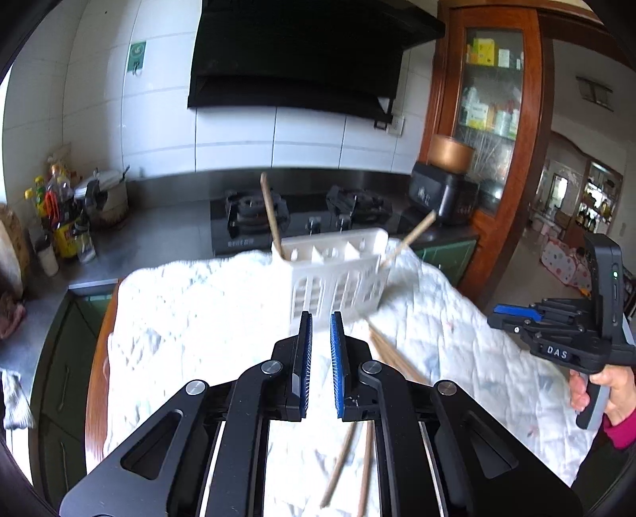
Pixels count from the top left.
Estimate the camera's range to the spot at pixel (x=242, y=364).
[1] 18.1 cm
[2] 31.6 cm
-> [2]
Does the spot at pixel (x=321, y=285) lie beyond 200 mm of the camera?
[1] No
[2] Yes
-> [2]
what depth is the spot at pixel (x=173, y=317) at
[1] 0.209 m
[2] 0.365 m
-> [2]
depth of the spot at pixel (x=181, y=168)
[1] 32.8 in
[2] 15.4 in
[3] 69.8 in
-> [1]
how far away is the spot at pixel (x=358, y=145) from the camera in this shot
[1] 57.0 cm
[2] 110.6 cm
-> [2]
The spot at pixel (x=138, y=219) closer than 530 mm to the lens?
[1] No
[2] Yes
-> [1]
